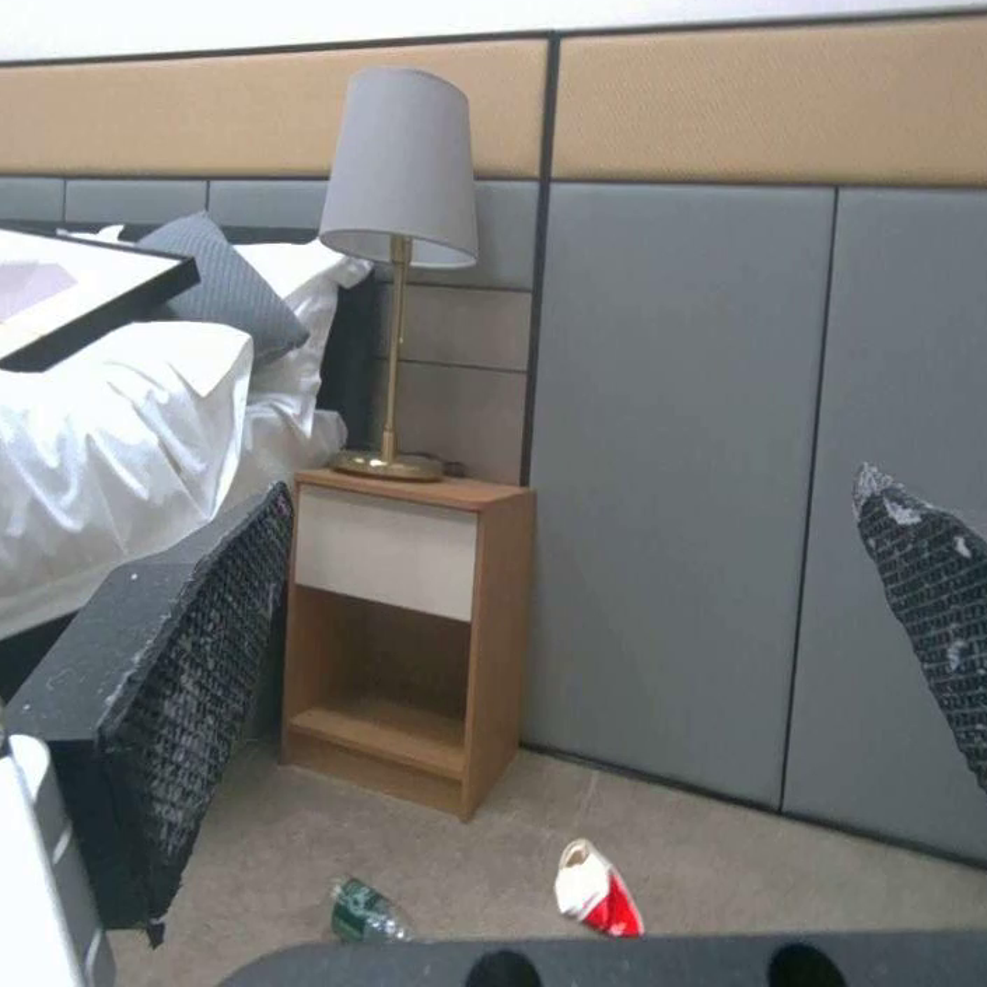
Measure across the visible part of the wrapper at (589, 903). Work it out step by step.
True span ≈ 9.8 cm
Opposite edges: (572, 920), (620, 875)
Span in pixels = sqrt((620 - 572)^2 + (920 - 875)^2) = 66 px
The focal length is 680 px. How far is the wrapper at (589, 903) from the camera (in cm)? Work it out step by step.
Distance from the camera = focal length * true span / span in pixels = 680 * 9.8 / 66 = 101.0 cm
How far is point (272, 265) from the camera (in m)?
1.372
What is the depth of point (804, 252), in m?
1.227
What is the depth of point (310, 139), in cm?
156.5
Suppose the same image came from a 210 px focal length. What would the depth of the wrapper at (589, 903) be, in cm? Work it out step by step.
Distance from the camera = focal length * true span / span in pixels = 210 * 9.8 / 66 = 31.2 cm
